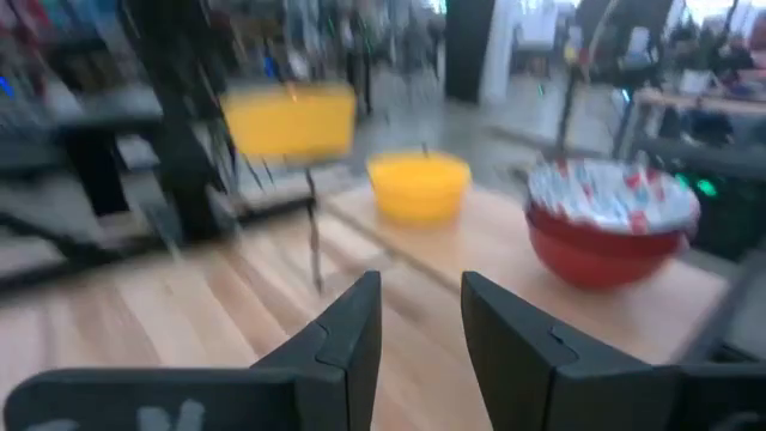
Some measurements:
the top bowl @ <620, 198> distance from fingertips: 312 millimetres
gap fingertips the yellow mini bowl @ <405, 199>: 305 millimetres
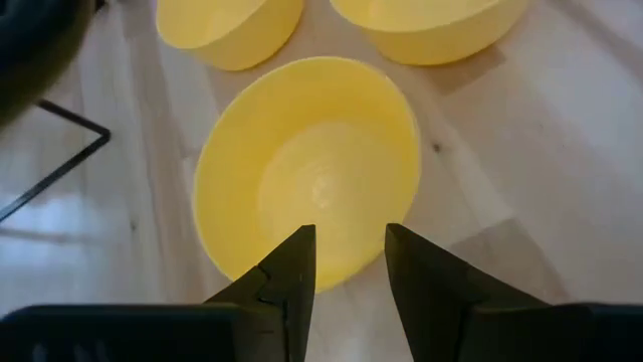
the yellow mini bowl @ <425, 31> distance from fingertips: 106 millimetres
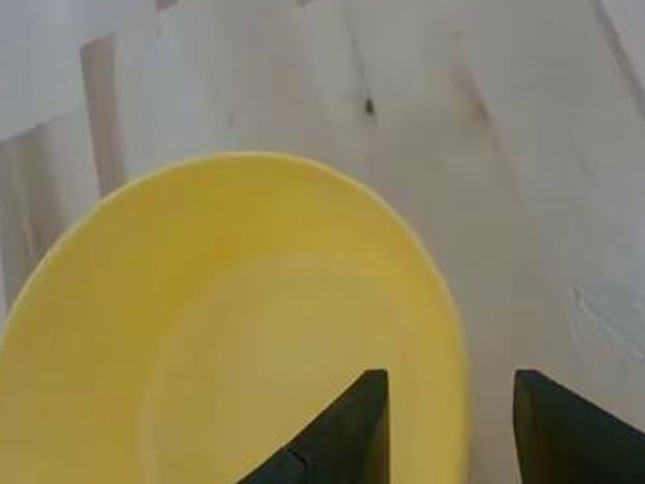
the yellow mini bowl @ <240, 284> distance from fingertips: 92 millimetres
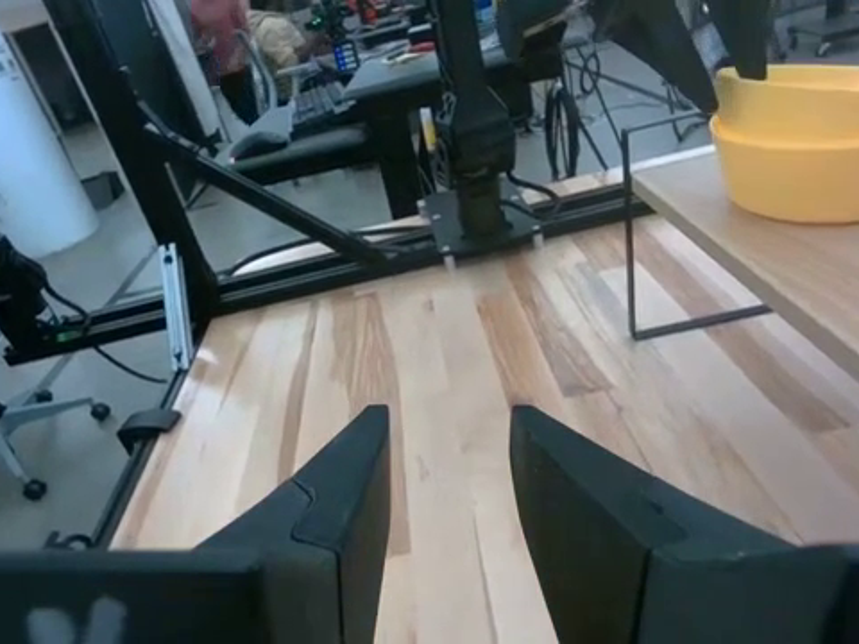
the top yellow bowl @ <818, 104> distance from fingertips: 281 millimetres
